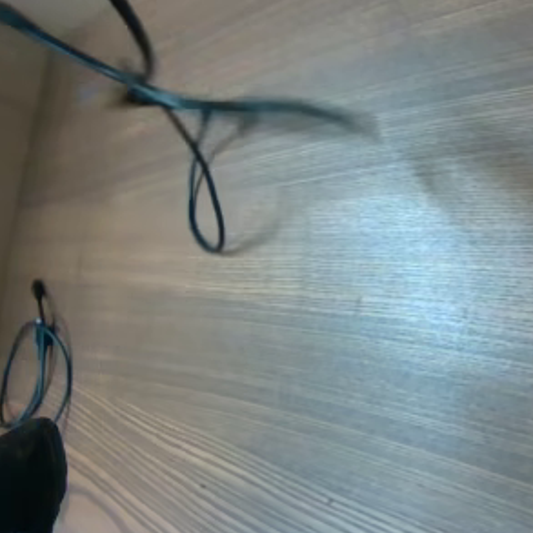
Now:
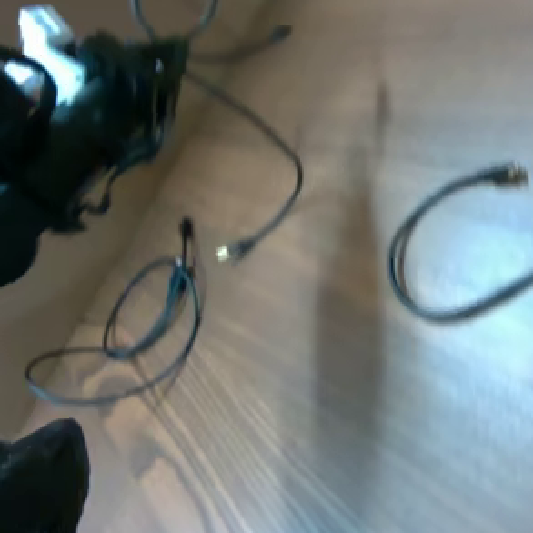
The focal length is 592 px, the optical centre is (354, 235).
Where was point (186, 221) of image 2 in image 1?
[36, 282]
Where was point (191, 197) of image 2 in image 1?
[35, 261]
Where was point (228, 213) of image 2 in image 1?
[68, 261]
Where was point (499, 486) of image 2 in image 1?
[302, 384]
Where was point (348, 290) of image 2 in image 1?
[170, 284]
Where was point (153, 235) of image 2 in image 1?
[14, 309]
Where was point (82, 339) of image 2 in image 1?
out of view
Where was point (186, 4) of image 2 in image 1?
out of view
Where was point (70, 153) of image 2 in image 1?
moved
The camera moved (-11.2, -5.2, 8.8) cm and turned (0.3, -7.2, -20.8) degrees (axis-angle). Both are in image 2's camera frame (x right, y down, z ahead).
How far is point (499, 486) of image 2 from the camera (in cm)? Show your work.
Match in image 1: (302, 384)
Lens distortion: small
With the camera's turn undone = (302, 384) rotated by (-0.3, 7.2, 20.8) degrees = (325, 371)
Disparity in x = 325 - 499 = -174 px
Pixels from centre = 325 - 354 = -29 px
Depth = (focal length · move right - pixels from centre · move ahead) / disparity = (592 · (-11.2) - (-29) · 8.8) / (-174) = (-6630.4 - (-255.2)) / (-174) = -6375.2 / (-174) = 36.6 cm
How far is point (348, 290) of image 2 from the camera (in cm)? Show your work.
Match in image 1: (170, 284)
Lens distortion: small
With the camera's turn undone = (170, 284) rotated by (-0.3, 7.2, 20.8) degrees = (242, 232)
Disparity in x = 242 - 348 = -106 px
Pixels from centre = 242 - 354 = -112 px
Depth = (focal length · move right - pixels from centre · move ahead) / disparity = (592 · (-11.2) - (-112) · 8.8) / (-106) = (-6630.4 - (-985.6)) / (-106) = -5644.8 / (-106) = 53.3 cm
